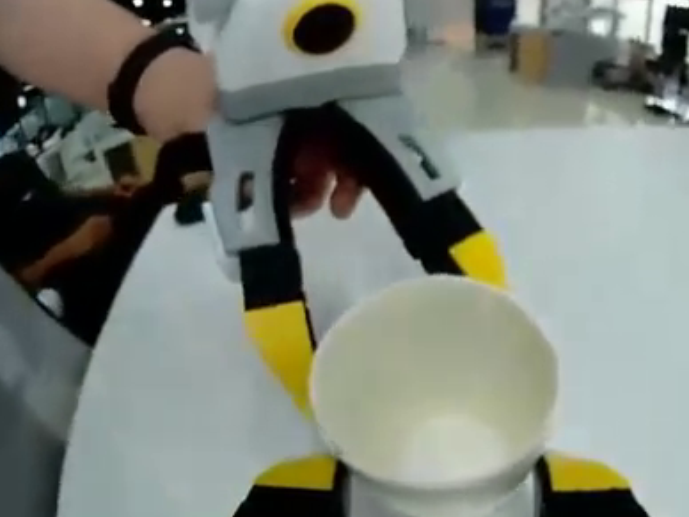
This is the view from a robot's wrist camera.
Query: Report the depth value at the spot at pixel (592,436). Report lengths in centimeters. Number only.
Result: 16.4
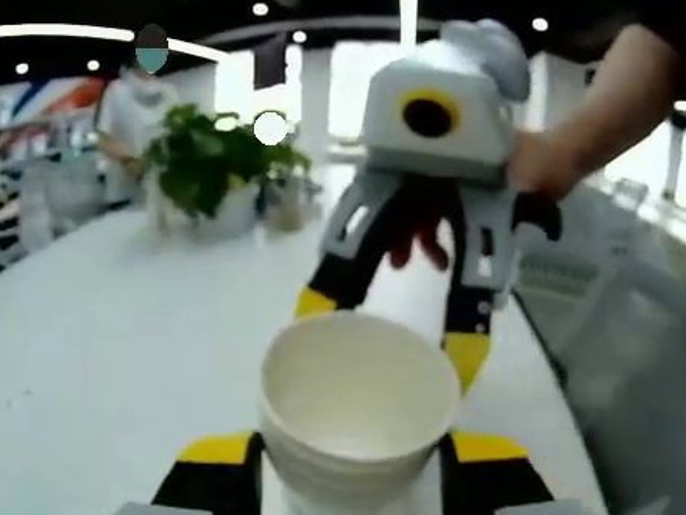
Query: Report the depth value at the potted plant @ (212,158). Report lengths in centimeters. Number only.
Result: 58.8
